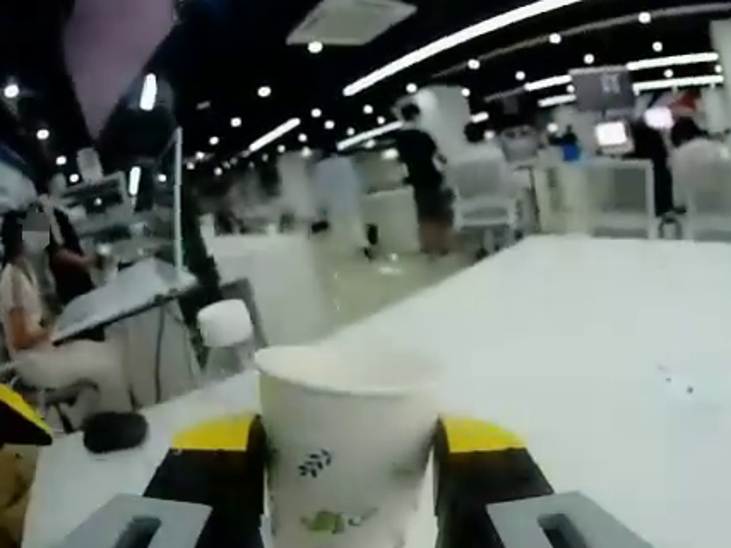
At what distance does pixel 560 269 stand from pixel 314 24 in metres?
3.15

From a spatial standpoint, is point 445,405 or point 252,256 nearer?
point 445,405

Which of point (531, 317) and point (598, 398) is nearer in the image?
point (598, 398)

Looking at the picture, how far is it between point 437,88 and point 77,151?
16.896 feet

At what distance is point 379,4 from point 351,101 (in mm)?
2409

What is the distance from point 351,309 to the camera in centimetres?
300.9

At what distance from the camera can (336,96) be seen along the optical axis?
15.858 ft

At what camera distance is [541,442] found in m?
0.26

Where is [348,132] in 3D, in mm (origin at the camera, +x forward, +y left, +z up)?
(4987, 233, 2046)

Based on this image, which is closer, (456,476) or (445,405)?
(456,476)

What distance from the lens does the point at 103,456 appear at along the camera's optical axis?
30.9 centimetres

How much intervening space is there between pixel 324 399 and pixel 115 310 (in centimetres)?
54.0

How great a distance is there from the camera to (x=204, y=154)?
177.65 inches

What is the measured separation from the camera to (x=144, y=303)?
0.48 metres

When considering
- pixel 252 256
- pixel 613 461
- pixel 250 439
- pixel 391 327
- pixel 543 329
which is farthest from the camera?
pixel 252 256

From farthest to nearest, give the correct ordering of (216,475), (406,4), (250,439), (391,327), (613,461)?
1. (406,4)
2. (391,327)
3. (613,461)
4. (250,439)
5. (216,475)

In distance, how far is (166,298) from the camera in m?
0.50

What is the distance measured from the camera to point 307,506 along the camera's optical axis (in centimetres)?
8.9

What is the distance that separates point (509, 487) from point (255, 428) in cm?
7.1

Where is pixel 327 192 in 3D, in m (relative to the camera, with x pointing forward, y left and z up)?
(5.123, 0.537, 1.172)

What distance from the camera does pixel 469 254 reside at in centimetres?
321.5

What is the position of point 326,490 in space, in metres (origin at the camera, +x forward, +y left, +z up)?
(0.086, 0.010, -0.059)

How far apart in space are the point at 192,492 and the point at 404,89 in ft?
18.52
